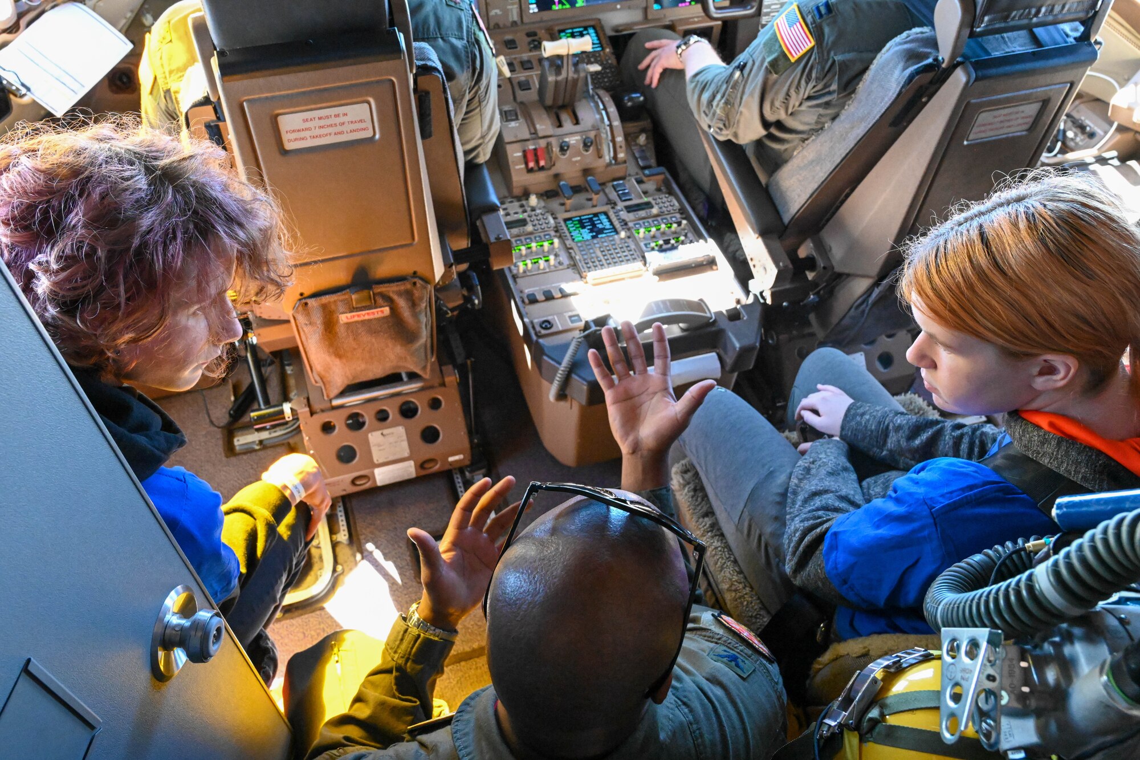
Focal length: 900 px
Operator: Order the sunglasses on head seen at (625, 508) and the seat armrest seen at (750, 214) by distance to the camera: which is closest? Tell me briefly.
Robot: That would be the sunglasses on head.
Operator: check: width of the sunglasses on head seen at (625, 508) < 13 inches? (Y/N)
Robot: Y.
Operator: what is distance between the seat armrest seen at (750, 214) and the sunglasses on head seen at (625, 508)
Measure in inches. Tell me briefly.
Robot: Around 37.9 inches, point to point.
